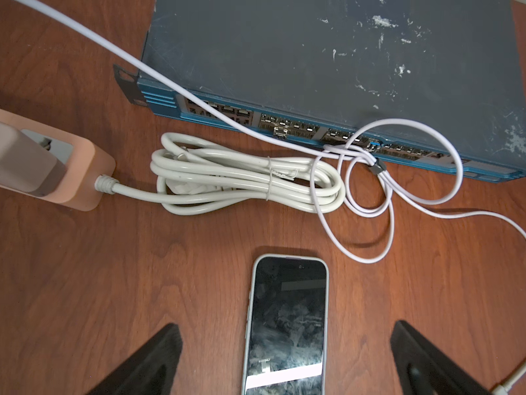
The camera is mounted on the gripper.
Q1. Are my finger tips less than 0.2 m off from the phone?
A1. Yes.

